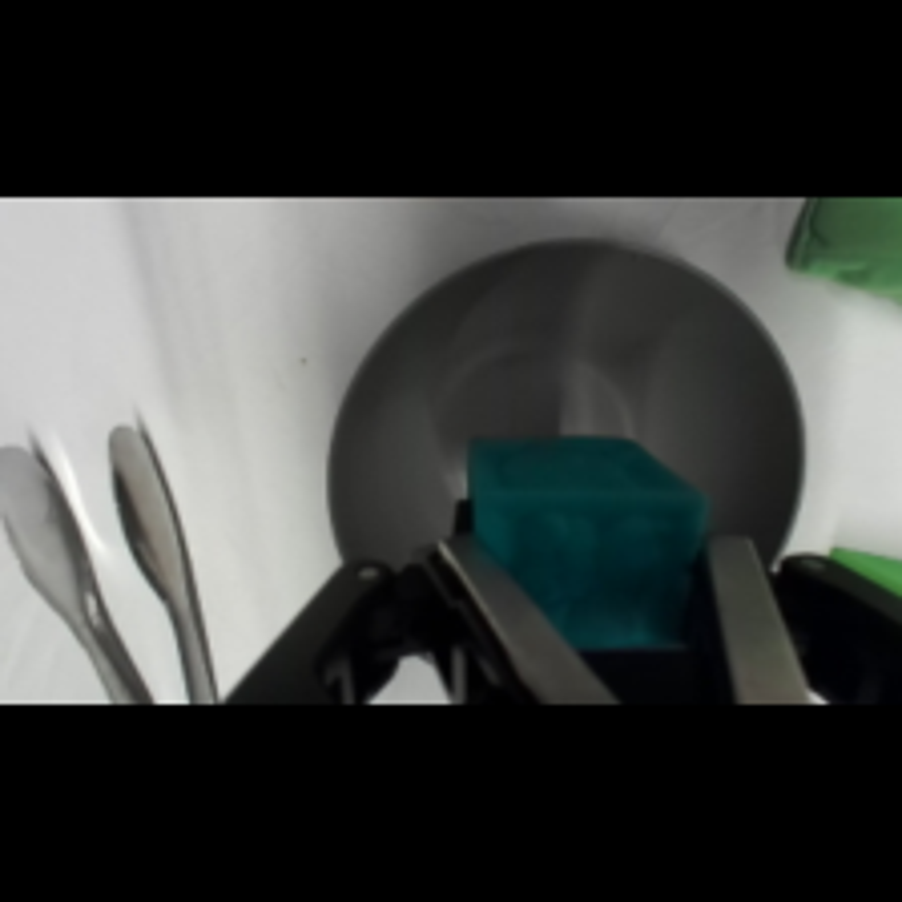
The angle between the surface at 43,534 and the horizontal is 73 deg.
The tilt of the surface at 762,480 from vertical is 24 deg.
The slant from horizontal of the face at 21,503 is 53 deg.
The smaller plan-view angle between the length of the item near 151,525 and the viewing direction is 5 deg.
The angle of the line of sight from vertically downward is 12 deg.
